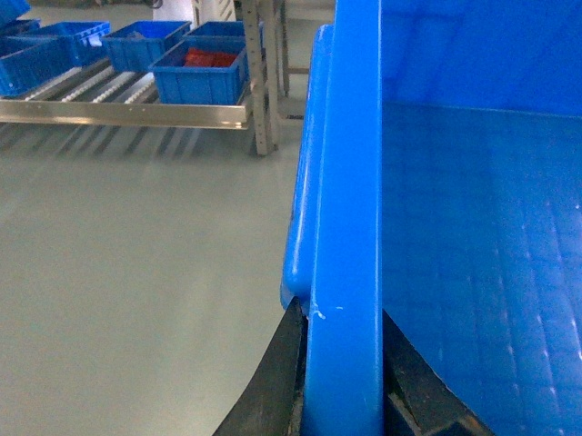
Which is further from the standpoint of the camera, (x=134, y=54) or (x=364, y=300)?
(x=134, y=54)

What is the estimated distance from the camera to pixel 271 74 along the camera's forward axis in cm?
157.0

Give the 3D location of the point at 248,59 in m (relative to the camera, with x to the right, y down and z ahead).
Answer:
(-0.208, -0.658, 1.437)

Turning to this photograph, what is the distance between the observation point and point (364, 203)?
8.4 cm

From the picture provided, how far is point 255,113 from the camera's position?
5.279 ft

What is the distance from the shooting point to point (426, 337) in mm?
222

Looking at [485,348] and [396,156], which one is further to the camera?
[396,156]

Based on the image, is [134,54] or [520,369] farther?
[134,54]

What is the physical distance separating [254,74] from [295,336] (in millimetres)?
1552

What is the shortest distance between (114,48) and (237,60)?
75.5cm

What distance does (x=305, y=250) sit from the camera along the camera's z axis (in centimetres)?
8.6

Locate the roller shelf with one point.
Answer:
(119, 109)

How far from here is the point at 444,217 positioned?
262 millimetres

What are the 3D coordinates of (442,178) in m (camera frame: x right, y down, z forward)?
(0.105, -0.037, 0.277)

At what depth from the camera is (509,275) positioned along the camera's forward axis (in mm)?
250

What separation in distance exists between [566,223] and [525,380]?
0.121m

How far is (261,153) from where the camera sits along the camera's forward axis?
1765 millimetres

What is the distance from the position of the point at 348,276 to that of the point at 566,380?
0.229 m
